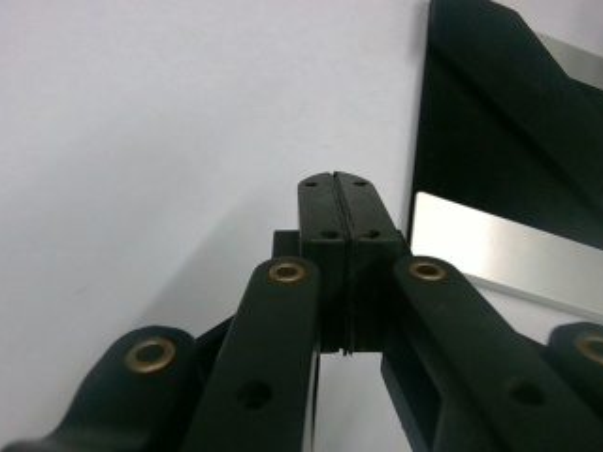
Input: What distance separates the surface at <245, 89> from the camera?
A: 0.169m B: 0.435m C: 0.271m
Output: A
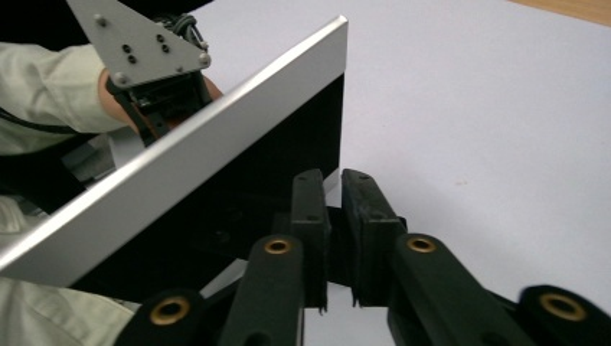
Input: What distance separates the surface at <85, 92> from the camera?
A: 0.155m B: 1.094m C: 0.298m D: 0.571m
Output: C
